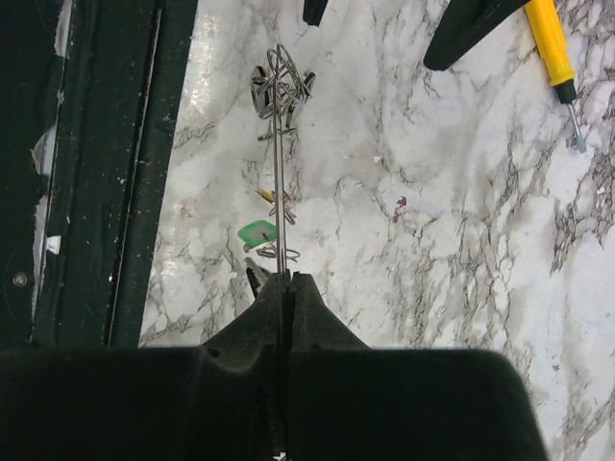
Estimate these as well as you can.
Query: Find the true width of the green tag. Round it. Spell it out.
Result: two centimetres
Query: What's the range from the camera to the green tag? Round it. Spell it out.
Result: thirty-four centimetres
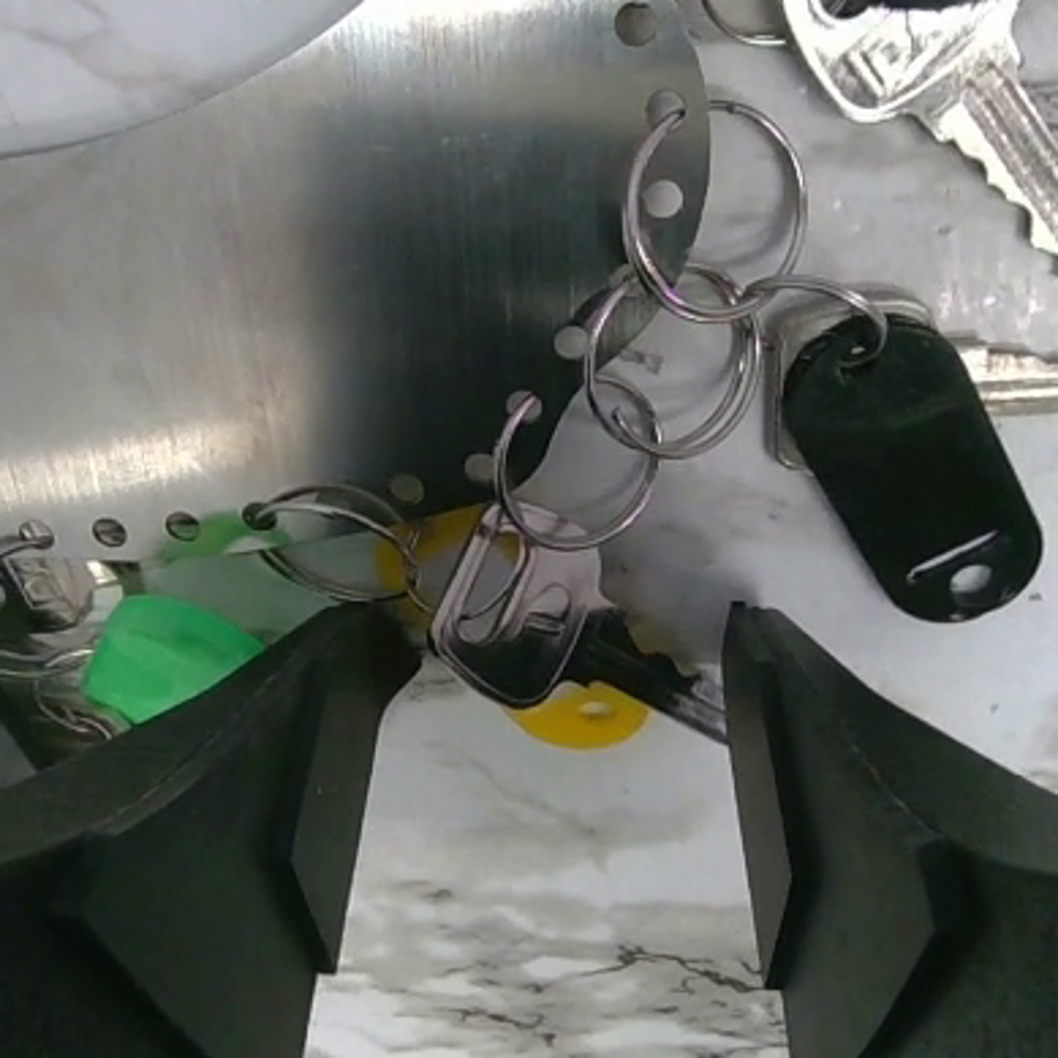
Query: Find the true width of the black tag at pixel column 896, row 433. Round it. Spell it out.
Result: two centimetres
Query: What's the range from the camera to the black tag at pixel column 896, row 433? Round it. Spell it out.
Result: thirteen centimetres
